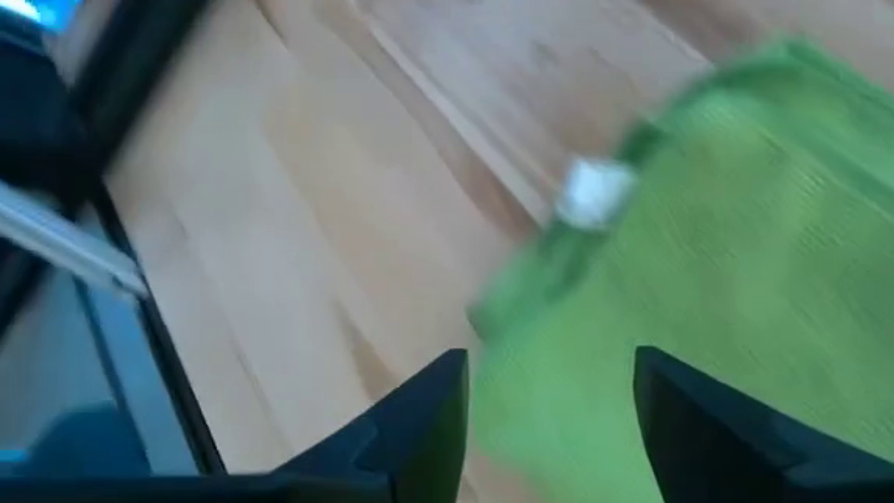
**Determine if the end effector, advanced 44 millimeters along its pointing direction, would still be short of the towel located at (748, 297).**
Yes.

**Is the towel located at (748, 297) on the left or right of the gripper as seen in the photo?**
Easy: right.

